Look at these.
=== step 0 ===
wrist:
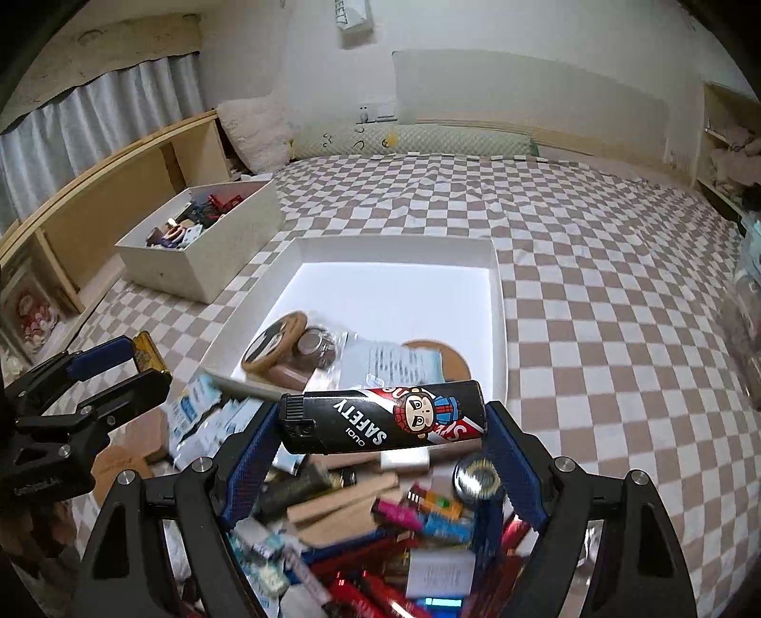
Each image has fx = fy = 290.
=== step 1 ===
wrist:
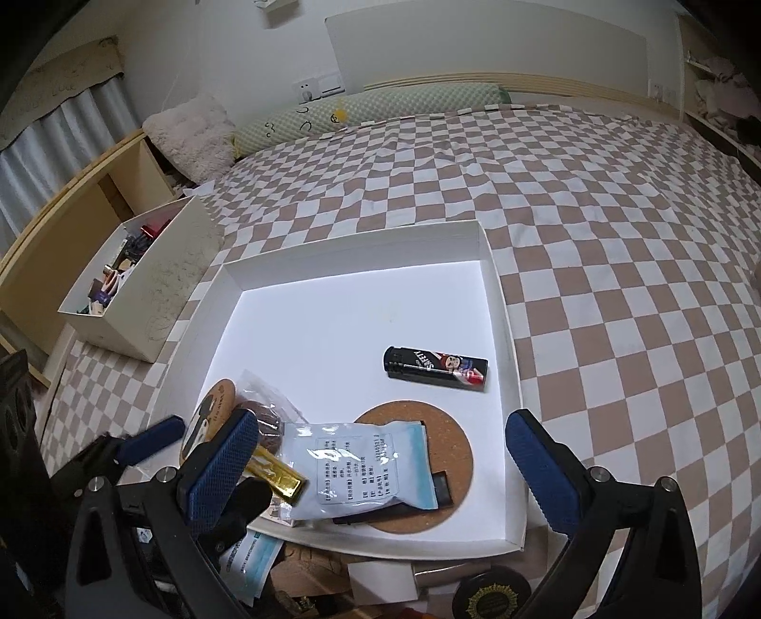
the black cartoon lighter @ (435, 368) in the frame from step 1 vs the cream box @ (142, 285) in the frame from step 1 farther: The cream box.
